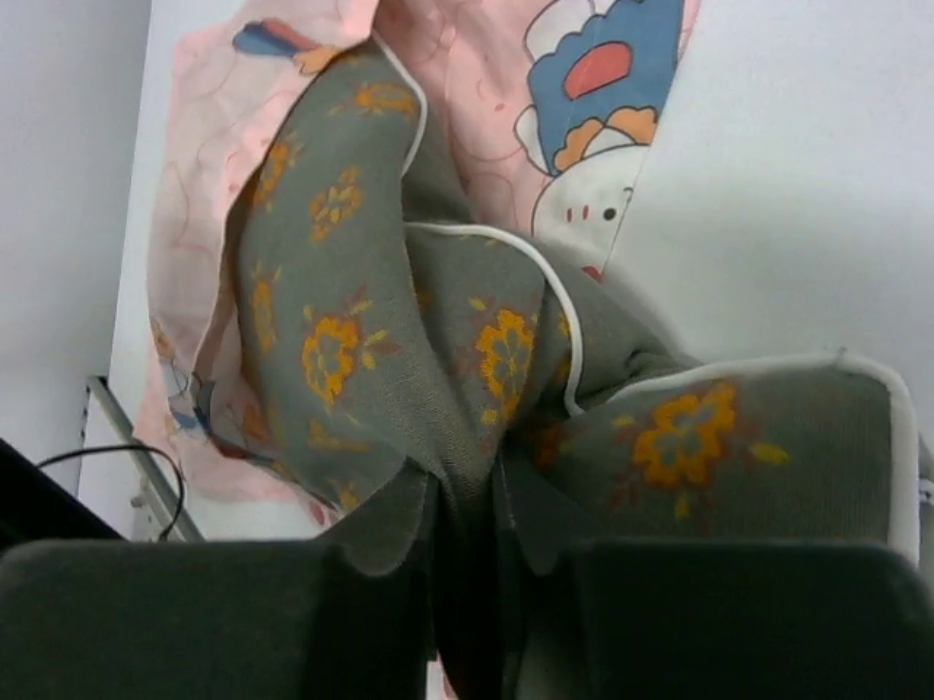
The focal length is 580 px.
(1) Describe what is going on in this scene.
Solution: A dark gripper is pinching a grayish-green cloth item with orange flowers and white piping over a white surface. Beneath and beside it lies a pink fabric printed with cartoon characters. A thin metal rod and a black cable can be seen at the left.
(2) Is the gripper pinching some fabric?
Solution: Yes, a flowered cloth.
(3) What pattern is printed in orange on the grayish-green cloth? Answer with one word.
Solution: Flowers
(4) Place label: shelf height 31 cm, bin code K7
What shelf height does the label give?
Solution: The label gives a shelf height of 31 cm.
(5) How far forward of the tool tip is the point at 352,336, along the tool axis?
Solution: About 16 mm
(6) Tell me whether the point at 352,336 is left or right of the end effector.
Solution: Left
